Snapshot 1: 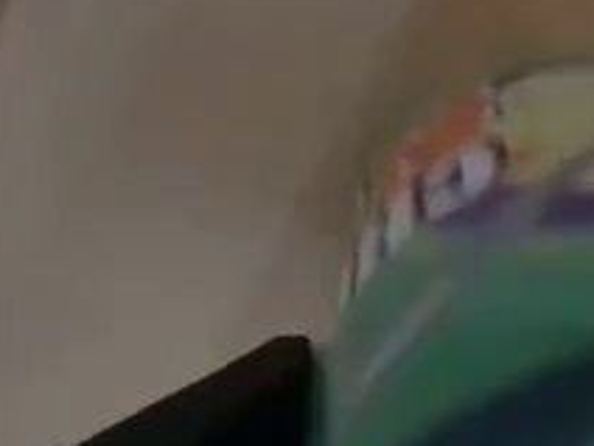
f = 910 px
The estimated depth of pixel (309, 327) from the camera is 0.156 m.
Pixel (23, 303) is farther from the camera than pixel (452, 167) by 0.047 m.
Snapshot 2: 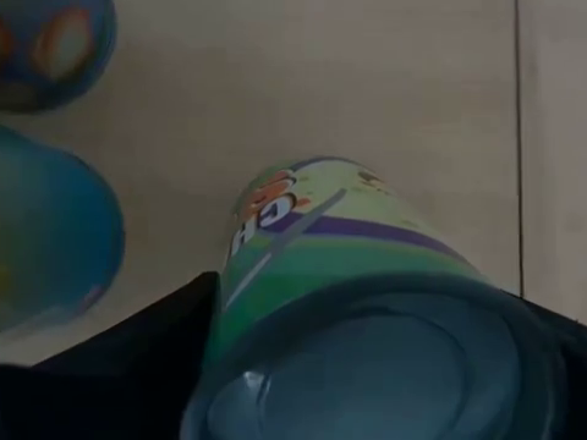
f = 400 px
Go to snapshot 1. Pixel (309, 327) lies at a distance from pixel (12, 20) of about 0.064 m.
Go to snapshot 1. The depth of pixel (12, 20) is 0.142 m.
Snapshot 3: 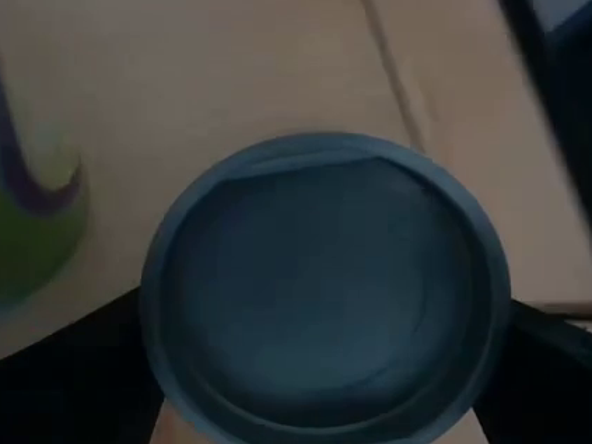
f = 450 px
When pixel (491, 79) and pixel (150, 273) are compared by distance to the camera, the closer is pixel (150, 273).
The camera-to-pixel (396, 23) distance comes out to 0.218 m.
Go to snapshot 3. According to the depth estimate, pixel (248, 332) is 0.090 m from the camera.
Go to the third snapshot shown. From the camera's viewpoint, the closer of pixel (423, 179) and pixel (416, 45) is pixel (423, 179).
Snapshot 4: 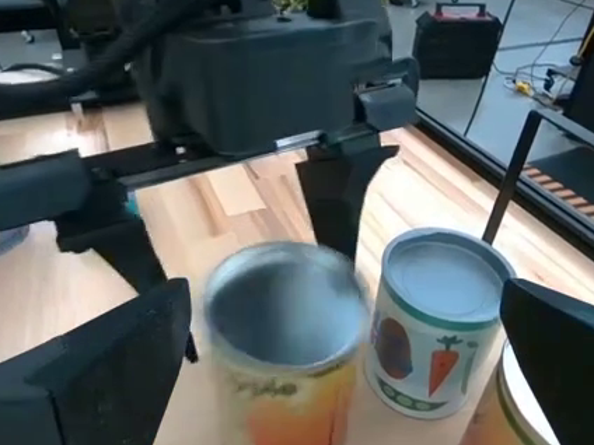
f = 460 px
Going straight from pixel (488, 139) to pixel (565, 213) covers 2.107 m.
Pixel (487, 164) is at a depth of 0.518 m.
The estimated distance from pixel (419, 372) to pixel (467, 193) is 0.318 m.
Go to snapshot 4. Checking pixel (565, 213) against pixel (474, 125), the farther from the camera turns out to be pixel (474, 125).
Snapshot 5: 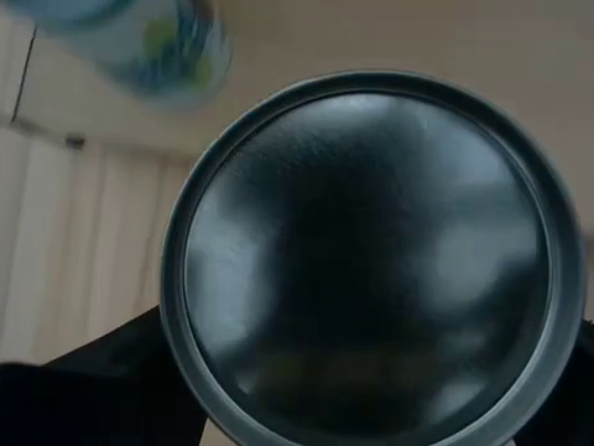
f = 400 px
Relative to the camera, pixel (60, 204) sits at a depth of 0.278 m.
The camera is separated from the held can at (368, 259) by 0.071 m.
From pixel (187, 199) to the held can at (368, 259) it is 0.035 m.
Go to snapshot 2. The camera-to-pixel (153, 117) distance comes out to 0.166 m.
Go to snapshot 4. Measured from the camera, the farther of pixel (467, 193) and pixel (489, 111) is pixel (489, 111).
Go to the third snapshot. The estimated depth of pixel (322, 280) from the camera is 0.090 m.
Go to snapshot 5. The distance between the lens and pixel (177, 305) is 0.074 m.
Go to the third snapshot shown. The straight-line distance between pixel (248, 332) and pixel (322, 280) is 0.018 m.
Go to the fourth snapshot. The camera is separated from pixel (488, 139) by 2.370 m.
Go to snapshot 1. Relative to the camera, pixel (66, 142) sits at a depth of 0.148 m.
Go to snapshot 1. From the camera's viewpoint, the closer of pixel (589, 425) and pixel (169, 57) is pixel (589, 425).
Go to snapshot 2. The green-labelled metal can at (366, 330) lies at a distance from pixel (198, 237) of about 0.107 m.
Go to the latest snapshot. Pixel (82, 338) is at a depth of 0.267 m.
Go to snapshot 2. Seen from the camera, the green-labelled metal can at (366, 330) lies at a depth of 0.073 m.
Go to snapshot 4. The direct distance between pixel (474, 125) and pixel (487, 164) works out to 2.167 m.
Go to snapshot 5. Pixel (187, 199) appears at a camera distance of 0.077 m.
